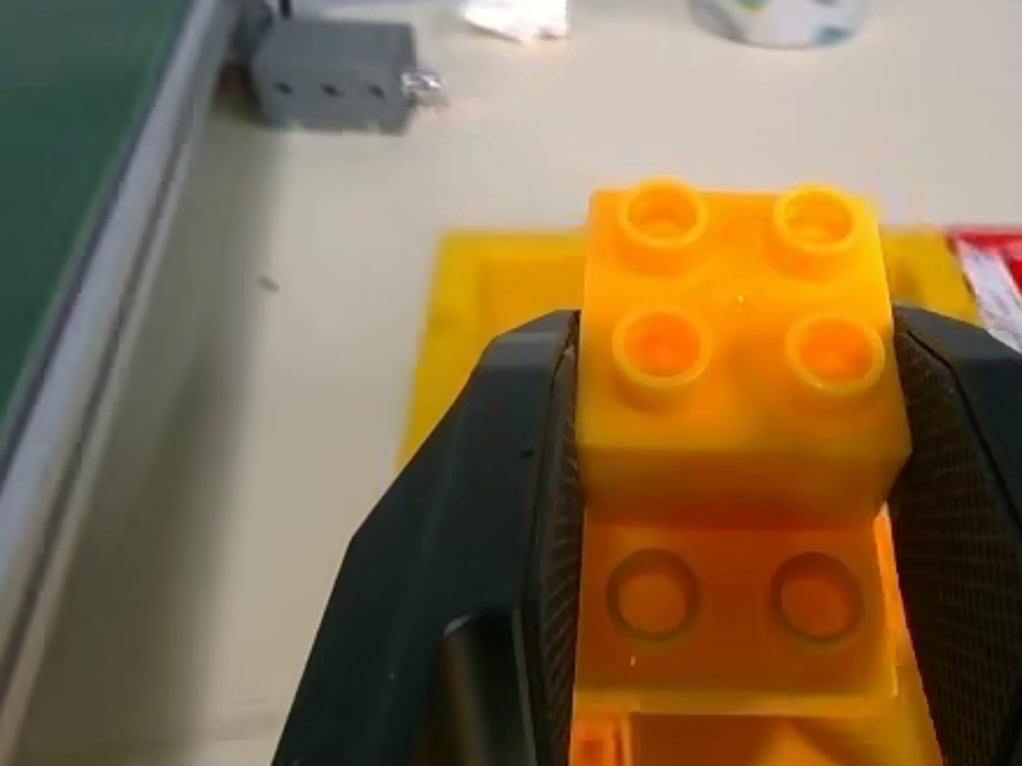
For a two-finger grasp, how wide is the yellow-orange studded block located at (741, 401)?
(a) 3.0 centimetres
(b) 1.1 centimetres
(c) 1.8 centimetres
(a) 3.0 centimetres
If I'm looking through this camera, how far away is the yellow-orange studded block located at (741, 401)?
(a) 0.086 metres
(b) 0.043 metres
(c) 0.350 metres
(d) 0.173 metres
(a) 0.086 metres
